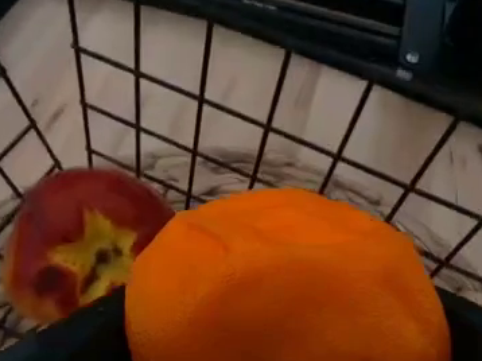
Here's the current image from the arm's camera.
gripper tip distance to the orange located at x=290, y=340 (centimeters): 2.7
